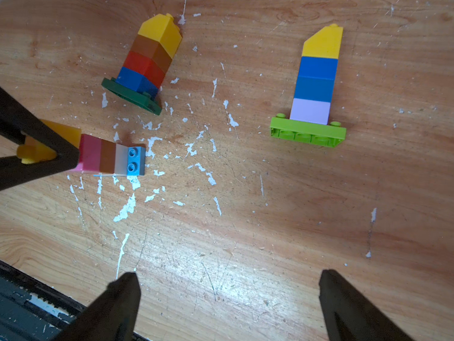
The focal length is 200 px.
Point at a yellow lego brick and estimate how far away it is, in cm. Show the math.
Location: (322, 45)
Opposite edges: (308, 39), (340, 41)
Apparent span = √((340 - 308)² + (41 - 39)²) = 32 px
True span ≈ 2.9 cm
Depth = focal length × true span / apparent span = 200 × 2.9 / 32 = 18.1 cm
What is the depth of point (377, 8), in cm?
21.3
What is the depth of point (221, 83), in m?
0.238
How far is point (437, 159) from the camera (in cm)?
18.4
